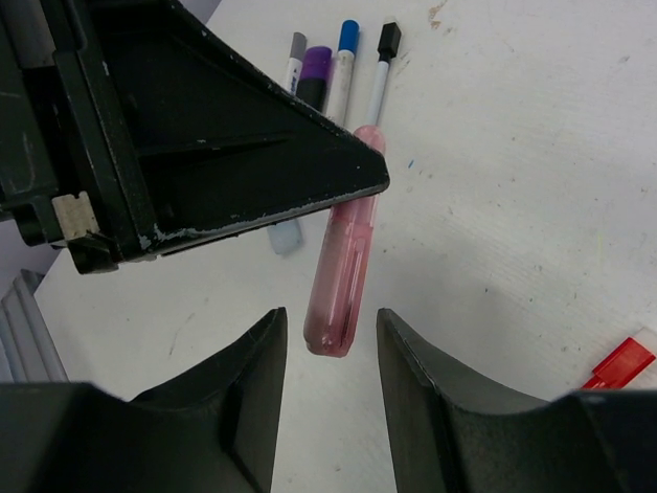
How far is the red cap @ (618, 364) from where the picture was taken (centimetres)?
approximately 18.3 cm
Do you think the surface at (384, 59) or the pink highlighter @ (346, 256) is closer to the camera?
the pink highlighter @ (346, 256)
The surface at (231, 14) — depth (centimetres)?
approximately 46.9 cm
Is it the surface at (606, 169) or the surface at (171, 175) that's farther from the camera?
the surface at (606, 169)
